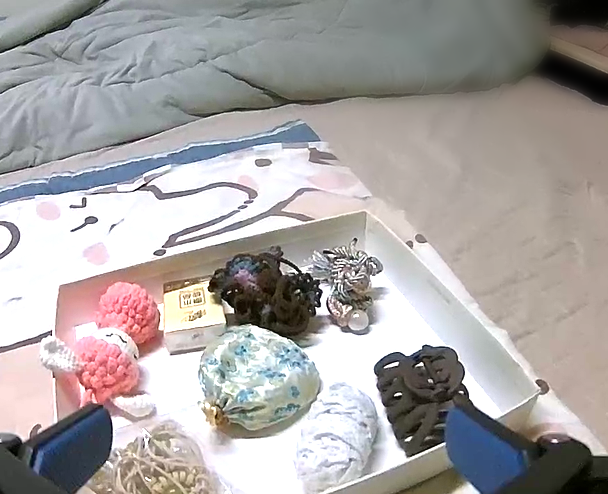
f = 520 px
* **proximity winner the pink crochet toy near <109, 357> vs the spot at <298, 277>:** the pink crochet toy near <109, 357>
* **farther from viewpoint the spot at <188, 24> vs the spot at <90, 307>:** the spot at <188, 24>
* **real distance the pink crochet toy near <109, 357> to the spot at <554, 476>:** 13.5 inches
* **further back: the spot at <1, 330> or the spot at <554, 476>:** the spot at <1, 330>
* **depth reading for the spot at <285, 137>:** 31.4 inches
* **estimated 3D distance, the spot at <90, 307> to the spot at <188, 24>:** 27.7 inches
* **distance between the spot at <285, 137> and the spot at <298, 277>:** 16.5 inches
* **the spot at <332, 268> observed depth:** 18.8 inches
